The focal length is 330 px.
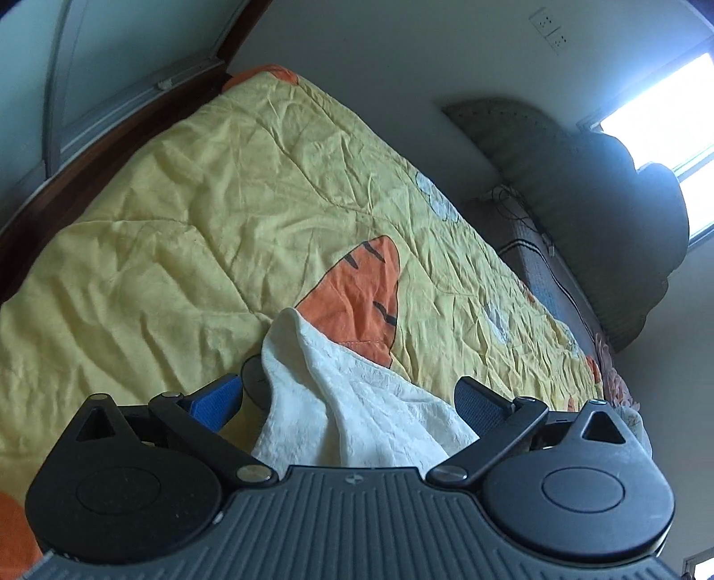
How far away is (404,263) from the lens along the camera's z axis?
337 mm

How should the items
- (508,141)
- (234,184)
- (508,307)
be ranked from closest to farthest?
(234,184) < (508,307) < (508,141)

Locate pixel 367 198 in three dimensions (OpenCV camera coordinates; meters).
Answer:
(0.014, -0.106, 0.336)

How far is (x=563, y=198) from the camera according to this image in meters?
1.091

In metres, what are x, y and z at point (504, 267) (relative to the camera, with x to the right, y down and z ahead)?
(0.278, -0.061, 0.570)

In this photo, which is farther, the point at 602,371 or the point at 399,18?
the point at 602,371

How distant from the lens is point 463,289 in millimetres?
408

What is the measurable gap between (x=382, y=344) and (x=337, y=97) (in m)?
1.042

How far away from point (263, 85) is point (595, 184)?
127.5cm

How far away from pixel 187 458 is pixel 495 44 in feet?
3.931

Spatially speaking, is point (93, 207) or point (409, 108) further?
point (409, 108)

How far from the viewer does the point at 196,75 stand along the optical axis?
2.547 ft

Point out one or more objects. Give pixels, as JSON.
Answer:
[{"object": "towel", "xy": [321, 384]}]

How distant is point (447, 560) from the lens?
0.128 ft

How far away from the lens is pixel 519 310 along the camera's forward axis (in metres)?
0.528

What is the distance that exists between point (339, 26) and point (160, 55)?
1.839 feet

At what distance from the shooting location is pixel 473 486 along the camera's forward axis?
0.197ft

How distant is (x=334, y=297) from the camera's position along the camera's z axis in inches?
9.80
